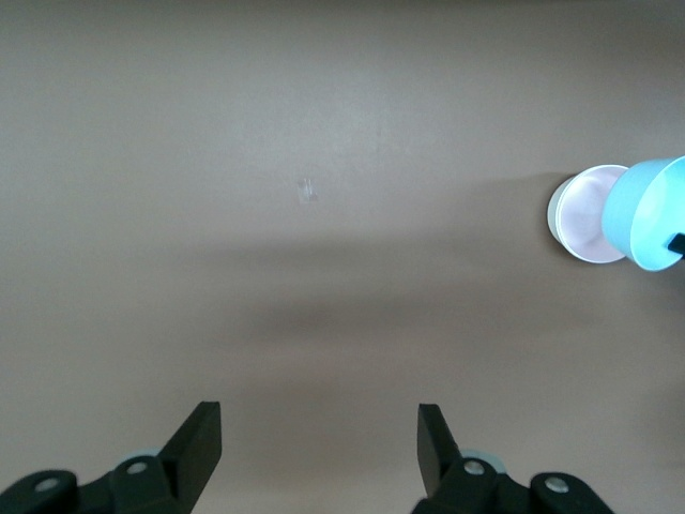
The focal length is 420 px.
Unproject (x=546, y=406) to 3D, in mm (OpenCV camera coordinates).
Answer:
(288, 208, 592)

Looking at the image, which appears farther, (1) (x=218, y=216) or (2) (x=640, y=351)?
(2) (x=640, y=351)

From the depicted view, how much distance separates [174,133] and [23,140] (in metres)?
0.19

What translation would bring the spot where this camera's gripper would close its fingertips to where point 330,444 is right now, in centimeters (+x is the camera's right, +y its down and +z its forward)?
(-1.2, 20.1, 42.9)

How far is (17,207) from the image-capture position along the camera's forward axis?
1.708 ft

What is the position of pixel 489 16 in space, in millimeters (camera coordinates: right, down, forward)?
(173, -295, 494)

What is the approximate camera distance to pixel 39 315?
549 millimetres

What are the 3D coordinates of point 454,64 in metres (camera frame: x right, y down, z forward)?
(0.133, -0.240, 0.504)

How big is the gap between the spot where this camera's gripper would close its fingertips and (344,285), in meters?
0.39

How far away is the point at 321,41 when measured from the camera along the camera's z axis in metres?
0.49

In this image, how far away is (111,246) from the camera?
0.54m

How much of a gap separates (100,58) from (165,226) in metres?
0.21

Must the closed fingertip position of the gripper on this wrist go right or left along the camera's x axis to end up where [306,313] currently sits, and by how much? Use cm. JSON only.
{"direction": "left", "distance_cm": 4.2}

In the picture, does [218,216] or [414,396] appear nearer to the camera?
[218,216]

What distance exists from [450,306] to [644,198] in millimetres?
251

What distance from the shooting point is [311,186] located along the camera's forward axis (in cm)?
52.7

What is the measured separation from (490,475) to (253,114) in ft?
1.61

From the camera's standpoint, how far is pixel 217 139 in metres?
0.51

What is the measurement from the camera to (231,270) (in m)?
0.55

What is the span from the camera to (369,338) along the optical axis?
1.860 ft

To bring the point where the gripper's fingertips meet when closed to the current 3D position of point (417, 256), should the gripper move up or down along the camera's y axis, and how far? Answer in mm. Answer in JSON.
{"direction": "up", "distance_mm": 69}

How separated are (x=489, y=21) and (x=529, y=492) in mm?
538

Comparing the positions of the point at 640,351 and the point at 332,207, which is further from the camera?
the point at 640,351

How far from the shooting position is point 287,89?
50.4cm

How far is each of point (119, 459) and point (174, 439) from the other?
58.9 cm
